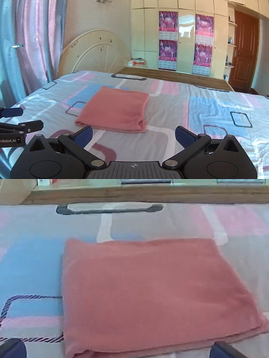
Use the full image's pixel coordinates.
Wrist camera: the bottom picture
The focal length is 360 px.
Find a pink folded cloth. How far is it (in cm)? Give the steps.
Pixel: (152, 298)
Edge pixels: (62, 302), (256, 302)
Apparent span = 256 − 62 = 194 px
True span ≈ 24.5 cm
Depth = focal length × true span / apparent span = 360 × 24.5 / 194 = 45.5 cm
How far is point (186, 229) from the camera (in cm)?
68.4
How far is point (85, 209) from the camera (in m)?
0.804
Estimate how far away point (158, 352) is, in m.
0.384
